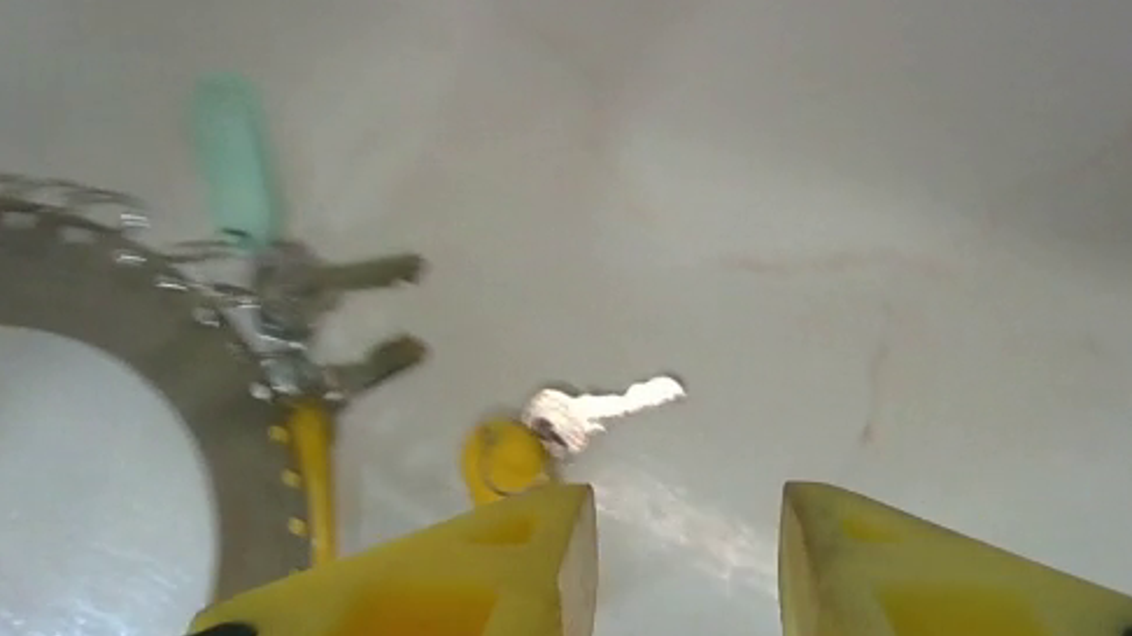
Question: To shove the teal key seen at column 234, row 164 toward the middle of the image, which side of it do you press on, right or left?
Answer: left

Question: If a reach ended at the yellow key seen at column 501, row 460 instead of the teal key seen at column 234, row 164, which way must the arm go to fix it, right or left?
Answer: left

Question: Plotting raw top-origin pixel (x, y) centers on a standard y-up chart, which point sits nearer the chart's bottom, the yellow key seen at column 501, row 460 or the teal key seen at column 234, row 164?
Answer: the teal key

